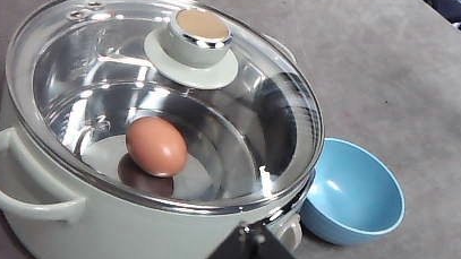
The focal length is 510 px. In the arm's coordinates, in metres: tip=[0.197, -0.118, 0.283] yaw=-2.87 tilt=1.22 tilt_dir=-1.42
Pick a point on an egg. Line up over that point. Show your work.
Egg: pixel (156, 146)
Spot straight below the gripper: below the picture
Error right in the picture: about -0.017 m
Error up in the picture: about 0.223 m
Picture right, in the arm's axes = (cos(yaw), sin(yaw)) = (cos(-2.87), sin(-2.87)) = (-0.963, -0.268)
Picture up, in the arm's axes = (-sin(yaw), cos(yaw)) = (0.268, -0.963)
Move = error right * picture right + error up * picture up = -0.017 * (-0.963, -0.268) + 0.223 * (0.268, -0.963) = (0.076, -0.210) m
New position = tip + move = (0.197, -0.118) + (0.076, -0.210) = (0.273, -0.328) m
Distance to move = sqrt(0.076^2 + (-0.210)^2) = 0.223 m
Lined up before moving (within 0.02 m)? 0.223 >= 0.02, so no
